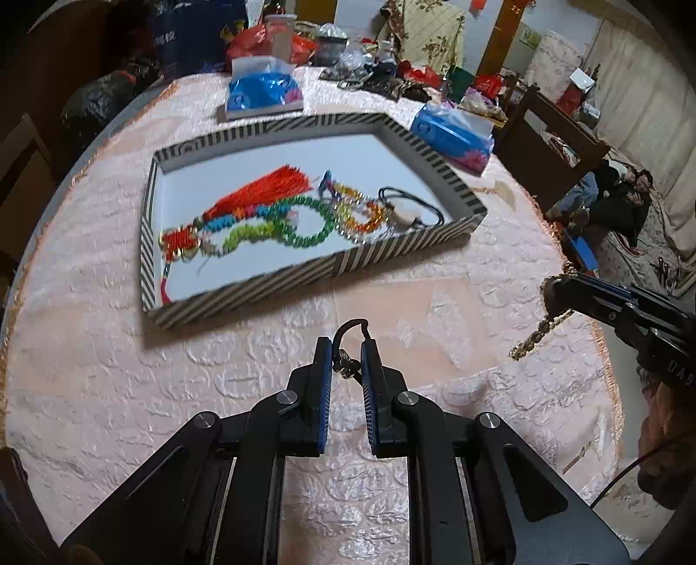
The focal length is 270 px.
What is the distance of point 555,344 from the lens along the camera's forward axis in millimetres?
224

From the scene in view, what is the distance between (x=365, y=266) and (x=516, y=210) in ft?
0.912

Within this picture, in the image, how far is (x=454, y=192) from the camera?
0.938 ft

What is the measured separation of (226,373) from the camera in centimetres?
17.1

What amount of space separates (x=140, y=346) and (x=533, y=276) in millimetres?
412

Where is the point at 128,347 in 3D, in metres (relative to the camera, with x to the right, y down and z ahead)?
(-0.177, 0.051, 0.163)

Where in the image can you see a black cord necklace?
[348,332]

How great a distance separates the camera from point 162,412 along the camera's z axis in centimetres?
14.6

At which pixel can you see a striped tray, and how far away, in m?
(389, 252), 0.231 m

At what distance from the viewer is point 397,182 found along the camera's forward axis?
1.002 feet

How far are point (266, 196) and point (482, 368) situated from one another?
26.2 centimetres

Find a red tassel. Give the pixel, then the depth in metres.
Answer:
(265,189), 0.261 metres

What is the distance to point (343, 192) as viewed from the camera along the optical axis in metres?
0.268

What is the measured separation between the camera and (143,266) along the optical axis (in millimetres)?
165

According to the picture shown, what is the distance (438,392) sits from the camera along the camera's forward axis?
0.186m

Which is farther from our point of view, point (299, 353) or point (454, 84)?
point (454, 84)

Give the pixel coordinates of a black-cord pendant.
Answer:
(409, 213)

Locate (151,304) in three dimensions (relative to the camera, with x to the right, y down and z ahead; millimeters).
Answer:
(-142, 15, 161)

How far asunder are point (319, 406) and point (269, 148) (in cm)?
32.8

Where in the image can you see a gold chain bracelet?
(535, 337)

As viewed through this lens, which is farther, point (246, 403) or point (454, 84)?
point (454, 84)

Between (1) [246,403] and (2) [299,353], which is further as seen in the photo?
(2) [299,353]
